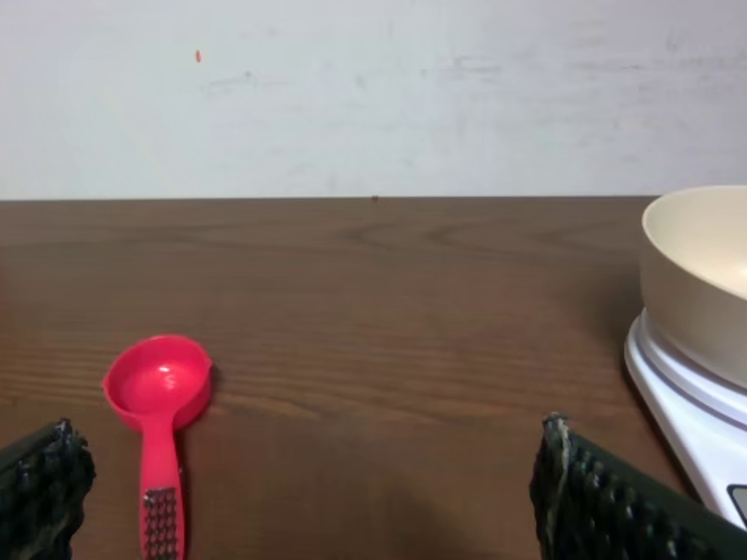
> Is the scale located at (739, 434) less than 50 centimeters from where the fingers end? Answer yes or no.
yes
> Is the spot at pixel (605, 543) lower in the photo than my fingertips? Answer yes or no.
yes
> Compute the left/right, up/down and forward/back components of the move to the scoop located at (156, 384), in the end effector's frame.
left 10.6 centimeters, then down 14.2 centimeters, then forward 20.4 centimeters
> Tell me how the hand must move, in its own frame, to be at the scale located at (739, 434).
right 22.2 centimeters, then down 11.8 centimeters, then forward 13.1 centimeters
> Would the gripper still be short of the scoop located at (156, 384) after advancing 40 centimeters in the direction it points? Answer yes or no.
no
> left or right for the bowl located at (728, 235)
right
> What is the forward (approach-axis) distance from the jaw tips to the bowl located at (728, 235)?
24.9 centimeters
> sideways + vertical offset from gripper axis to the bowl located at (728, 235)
right 27.9 centimeters, then down 5.2 centimeters
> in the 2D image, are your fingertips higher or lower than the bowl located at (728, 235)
lower
